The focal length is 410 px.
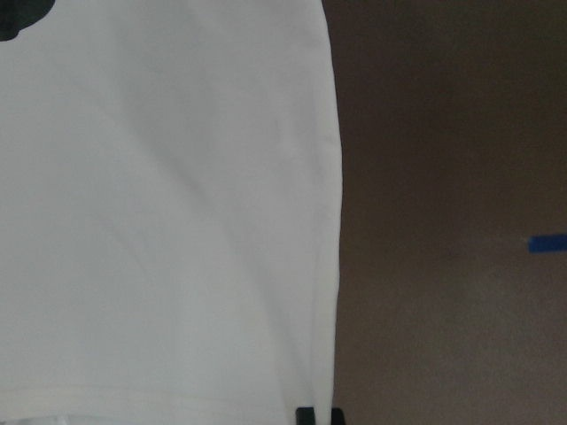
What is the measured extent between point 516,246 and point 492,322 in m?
0.05

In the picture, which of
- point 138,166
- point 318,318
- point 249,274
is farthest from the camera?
point 138,166

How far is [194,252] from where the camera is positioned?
25.9 cm

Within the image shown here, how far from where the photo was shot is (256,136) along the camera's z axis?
250 mm

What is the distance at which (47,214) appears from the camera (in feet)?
0.95

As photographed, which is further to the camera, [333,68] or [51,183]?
[51,183]

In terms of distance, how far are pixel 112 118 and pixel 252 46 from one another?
0.346ft

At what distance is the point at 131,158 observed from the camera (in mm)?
270

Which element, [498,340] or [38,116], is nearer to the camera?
[498,340]

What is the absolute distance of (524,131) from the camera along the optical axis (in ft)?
0.74

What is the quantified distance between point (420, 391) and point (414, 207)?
0.12 meters

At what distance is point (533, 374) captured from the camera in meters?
0.25

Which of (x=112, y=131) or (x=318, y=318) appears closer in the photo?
(x=318, y=318)

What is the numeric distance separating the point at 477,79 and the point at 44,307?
315 millimetres

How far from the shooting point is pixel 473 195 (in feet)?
0.78

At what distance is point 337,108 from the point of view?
0.24 meters

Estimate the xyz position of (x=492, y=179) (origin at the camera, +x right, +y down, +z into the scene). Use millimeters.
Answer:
(119, -18, 234)

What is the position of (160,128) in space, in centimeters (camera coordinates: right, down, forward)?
(-8.0, -5.3, 26.5)

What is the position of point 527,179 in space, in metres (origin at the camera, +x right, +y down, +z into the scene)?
(0.137, -0.018, 0.231)

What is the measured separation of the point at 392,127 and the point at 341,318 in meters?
0.12

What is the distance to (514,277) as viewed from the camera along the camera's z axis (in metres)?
0.24

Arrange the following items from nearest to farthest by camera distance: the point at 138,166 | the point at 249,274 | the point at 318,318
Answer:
the point at 318,318
the point at 249,274
the point at 138,166

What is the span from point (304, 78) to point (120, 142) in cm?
12.9
